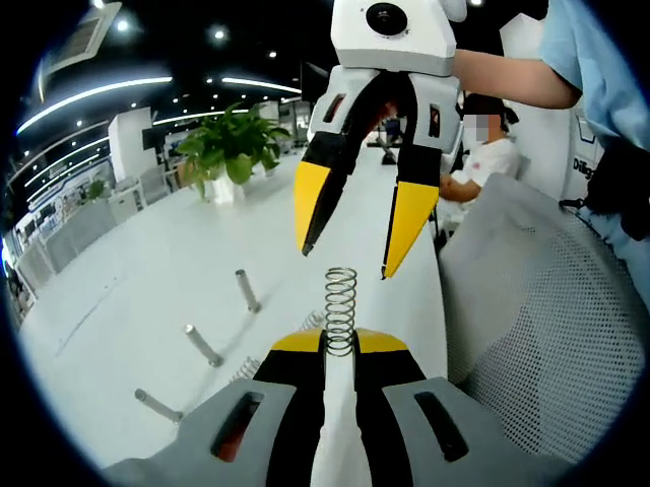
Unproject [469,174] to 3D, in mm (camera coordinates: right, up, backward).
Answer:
(639, 293, -835)

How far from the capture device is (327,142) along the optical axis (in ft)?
0.365

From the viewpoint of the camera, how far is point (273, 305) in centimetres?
24.6

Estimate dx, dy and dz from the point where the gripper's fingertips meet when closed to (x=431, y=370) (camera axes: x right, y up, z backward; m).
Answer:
(0.086, -0.065, -0.039)

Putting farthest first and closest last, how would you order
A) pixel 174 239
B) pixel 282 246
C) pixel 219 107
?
pixel 219 107 > pixel 174 239 > pixel 282 246

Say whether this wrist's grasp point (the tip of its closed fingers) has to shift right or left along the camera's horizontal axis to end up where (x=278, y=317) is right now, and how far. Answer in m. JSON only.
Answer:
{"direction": "left", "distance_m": 0.067}

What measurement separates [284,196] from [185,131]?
573.8 centimetres

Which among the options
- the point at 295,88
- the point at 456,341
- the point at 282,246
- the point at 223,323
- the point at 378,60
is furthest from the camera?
the point at 295,88

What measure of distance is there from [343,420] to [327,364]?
0.059 m

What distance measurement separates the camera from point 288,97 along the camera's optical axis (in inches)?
203.03

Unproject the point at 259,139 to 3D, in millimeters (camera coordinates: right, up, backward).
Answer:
(-211, 276, -545)

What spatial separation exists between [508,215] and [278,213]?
459 millimetres

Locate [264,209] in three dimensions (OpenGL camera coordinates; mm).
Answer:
(-178, 69, -534)

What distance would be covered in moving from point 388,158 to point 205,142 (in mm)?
801

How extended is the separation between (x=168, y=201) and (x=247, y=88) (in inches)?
206.68

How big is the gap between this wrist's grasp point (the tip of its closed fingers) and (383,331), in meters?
0.109

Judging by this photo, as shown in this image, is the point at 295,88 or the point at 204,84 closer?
the point at 204,84

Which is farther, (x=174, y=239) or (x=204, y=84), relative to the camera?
(x=204, y=84)

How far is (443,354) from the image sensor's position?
0.167m

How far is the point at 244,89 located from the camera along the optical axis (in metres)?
4.265

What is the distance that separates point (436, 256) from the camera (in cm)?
31.1

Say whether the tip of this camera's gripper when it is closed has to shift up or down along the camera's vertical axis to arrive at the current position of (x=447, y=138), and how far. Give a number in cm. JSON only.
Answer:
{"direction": "up", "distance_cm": 11.0}

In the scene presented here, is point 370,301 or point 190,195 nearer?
point 370,301

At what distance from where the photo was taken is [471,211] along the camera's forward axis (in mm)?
264

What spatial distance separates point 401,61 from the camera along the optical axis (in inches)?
3.74

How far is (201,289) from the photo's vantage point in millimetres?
272

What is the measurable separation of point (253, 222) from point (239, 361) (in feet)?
1.124
